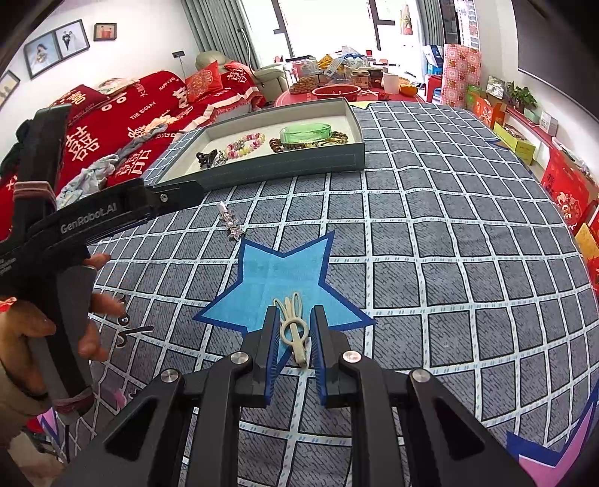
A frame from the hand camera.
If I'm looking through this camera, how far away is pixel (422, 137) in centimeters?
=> The camera is 27.6 cm from pixel (422, 137).
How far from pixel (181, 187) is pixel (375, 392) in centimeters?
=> 16.2 cm or so.
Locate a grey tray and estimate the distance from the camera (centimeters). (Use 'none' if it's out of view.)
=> (285, 170), 25.6 cm
